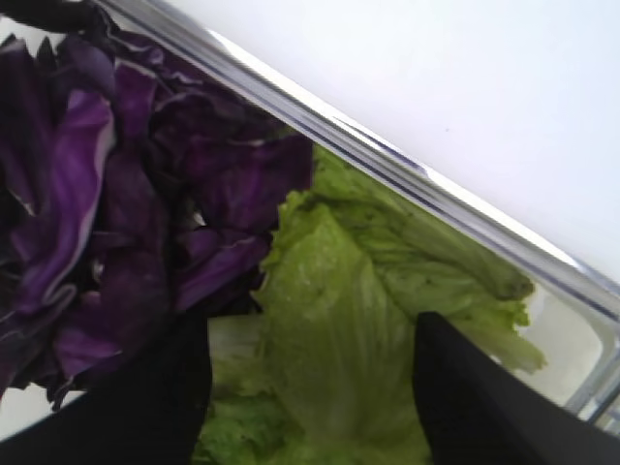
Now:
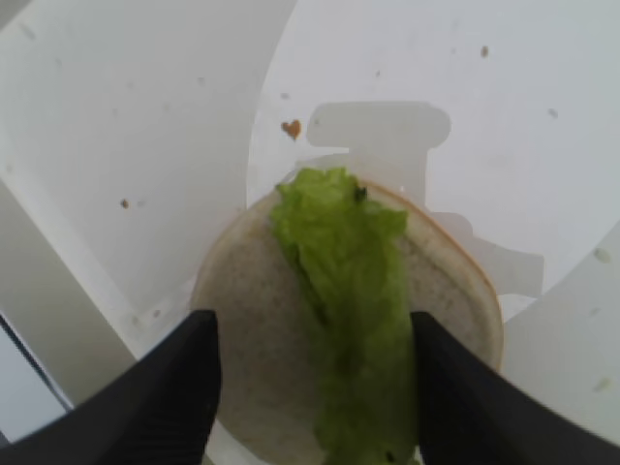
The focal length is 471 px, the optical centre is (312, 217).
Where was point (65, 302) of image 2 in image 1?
out of view
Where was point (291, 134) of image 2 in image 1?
out of view
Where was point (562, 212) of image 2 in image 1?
out of view
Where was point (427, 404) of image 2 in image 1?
on the gripper
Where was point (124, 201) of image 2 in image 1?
out of view
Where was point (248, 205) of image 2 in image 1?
out of view
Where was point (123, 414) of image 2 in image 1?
on the gripper
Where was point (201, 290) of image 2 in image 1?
out of view
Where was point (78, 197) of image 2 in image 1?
out of view
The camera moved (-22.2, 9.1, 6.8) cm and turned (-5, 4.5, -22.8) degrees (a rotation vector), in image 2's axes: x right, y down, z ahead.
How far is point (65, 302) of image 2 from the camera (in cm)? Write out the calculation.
Match in image 1: out of view, so can't triangulate
Estimated depth ≈ 15.3 cm
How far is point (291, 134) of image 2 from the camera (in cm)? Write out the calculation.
Match in image 1: out of view, so can't triangulate
Estimated depth ≈ 13.9 cm
